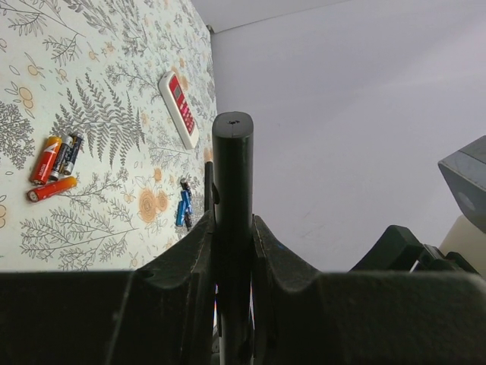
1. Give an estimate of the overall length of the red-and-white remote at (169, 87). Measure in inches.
5.2 in
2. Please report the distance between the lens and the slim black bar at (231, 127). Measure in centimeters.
9.2 cm
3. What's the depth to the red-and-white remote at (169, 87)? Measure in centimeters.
46.6 cm
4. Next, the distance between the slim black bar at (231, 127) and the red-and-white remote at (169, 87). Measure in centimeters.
41.1 cm
